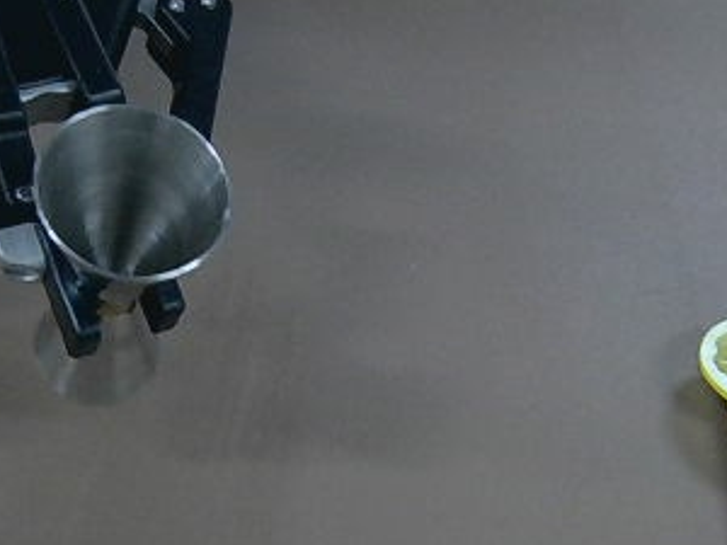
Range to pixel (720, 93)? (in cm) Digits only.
67.4
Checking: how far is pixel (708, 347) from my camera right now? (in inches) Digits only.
19.9
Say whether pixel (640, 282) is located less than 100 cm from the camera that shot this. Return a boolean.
true
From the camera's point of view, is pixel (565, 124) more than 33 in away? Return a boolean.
false
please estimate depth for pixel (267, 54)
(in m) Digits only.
0.638
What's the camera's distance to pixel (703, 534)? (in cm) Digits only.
46.2
